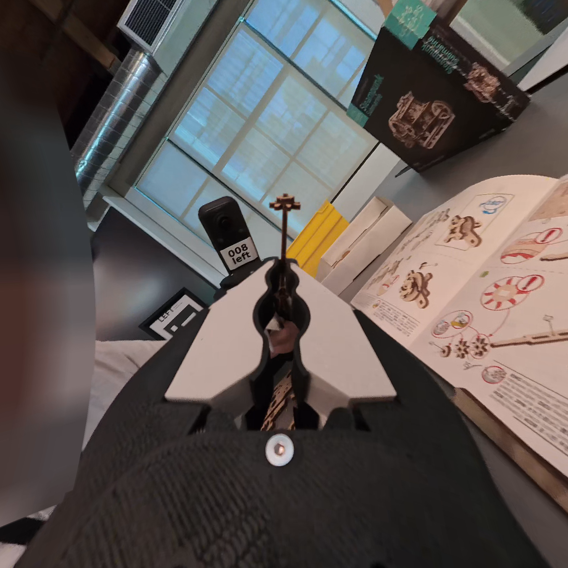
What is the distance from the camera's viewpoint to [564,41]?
271mm

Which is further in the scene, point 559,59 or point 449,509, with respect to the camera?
point 559,59

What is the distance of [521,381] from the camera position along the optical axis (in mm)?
95

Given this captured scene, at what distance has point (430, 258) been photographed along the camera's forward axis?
18.4 cm

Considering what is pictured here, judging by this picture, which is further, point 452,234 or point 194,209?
point 194,209

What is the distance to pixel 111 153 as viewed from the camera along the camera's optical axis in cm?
226.1

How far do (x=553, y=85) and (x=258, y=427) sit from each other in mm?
465

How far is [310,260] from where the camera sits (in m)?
0.554

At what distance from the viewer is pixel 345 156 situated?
2.862 metres

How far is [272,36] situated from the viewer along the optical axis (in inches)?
105.54

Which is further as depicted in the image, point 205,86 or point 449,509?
point 205,86

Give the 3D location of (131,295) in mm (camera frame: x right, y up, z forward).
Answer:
(-1009, -75, 1574)

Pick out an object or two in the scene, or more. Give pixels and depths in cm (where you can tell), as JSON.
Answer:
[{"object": "open manual", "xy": [479, 307], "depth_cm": 13.4}, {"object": "dark wall", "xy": [132, 276], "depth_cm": 156.2}, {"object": "strip", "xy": [284, 233], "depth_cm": 13.8}, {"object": "silver ventilation duct", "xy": [113, 104], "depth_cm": 209.2}, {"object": "large gridded window", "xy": [261, 123]}]

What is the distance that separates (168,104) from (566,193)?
360.4 cm

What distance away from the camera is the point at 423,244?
8.11 inches

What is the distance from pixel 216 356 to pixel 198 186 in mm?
3332

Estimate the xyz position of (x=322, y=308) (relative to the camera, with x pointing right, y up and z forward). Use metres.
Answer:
(0.016, -0.010, 0.096)

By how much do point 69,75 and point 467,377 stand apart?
3.529m
